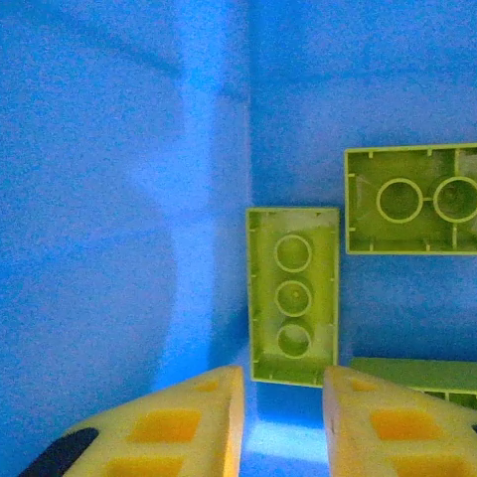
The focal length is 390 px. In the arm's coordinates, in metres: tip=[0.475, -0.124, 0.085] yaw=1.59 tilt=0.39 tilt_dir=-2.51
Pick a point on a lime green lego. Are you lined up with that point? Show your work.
Lime green lego: pixel (293, 295)
Going straight down, the gripper lands at: (314, 315)
Gap right in the picture ≈ -0.008 m
Gap up in the picture ≈ 0.007 m
Picture right, in the arm's axes = (cos(yaw), sin(yaw)) = (cos(1.59), sin(1.59)) = (-0.019, 1.000)
Picture up, in the arm's axes = (-sin(yaw), cos(yaw)) = (-1.000, -0.019)
Move = gap right · picture right + gap up · picture up = -0.008 · (-0.019, 1.000) + 0.007 · (-1.000, -0.019) = (-0.007, -0.008) m
New position = tip + move = (0.475, -0.124) + (-0.007, -0.008) = (0.468, -0.132) m
Distance to move = √((-0.007)² + (-0.008)²) = 0.011 m
Lined up (within 0.02 m)? 0.011 < 0.02, so yes
